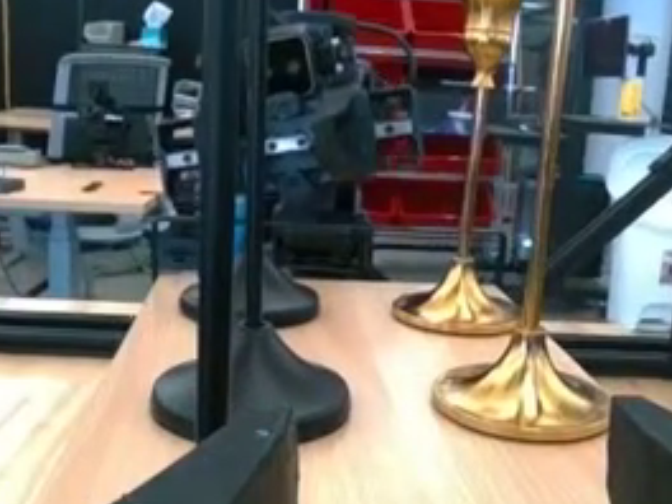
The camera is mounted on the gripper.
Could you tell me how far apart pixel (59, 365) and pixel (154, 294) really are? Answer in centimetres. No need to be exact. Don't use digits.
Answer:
thirty-six centimetres
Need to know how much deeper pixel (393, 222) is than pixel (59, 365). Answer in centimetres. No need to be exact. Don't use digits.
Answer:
four hundred thirty-eight centimetres
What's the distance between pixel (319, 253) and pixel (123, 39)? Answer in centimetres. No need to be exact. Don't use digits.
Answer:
four hundred seventy-two centimetres
